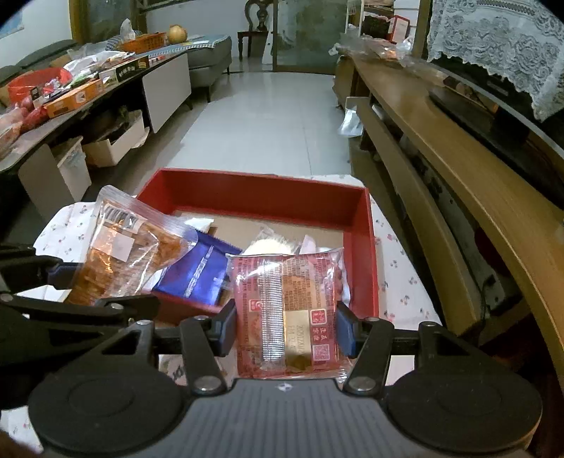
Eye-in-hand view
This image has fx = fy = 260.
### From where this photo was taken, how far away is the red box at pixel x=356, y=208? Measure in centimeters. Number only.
33.2

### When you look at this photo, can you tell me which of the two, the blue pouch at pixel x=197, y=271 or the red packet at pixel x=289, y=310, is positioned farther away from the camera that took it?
blue pouch

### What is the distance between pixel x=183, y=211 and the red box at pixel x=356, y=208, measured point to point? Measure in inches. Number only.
9.7

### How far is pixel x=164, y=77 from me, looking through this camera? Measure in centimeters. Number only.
93.5

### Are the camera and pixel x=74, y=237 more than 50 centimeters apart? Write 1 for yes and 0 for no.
0

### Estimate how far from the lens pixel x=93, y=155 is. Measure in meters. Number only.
0.681

